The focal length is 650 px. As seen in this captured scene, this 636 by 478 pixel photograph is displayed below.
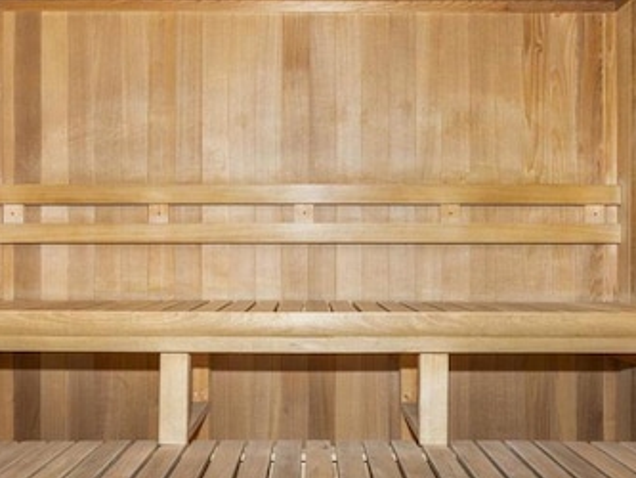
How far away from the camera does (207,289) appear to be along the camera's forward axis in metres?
2.70

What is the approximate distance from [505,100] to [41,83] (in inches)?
75.6

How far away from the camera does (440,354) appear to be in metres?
2.14

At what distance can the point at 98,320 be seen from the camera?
6.98 ft

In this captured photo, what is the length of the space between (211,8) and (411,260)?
132 centimetres

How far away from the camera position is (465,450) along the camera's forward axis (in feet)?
7.01

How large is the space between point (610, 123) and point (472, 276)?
0.85 metres

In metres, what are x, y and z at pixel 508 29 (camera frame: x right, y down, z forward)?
(0.79, -0.86, 2.77)

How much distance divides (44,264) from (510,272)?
6.39 feet

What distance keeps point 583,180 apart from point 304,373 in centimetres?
142

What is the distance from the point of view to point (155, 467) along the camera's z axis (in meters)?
1.96

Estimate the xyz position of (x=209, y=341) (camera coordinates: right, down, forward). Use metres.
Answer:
(-0.36, 0.34, 2.12)

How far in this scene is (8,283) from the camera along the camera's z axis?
2.71 m

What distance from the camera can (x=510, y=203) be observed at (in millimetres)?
2712

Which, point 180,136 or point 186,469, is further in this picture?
point 180,136

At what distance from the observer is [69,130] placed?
8.98ft

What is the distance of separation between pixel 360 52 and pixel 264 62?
40cm

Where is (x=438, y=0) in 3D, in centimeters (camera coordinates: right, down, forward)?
(48, -95, 271)

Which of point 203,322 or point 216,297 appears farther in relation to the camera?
point 216,297

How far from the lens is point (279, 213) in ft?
8.93

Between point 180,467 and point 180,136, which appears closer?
point 180,467
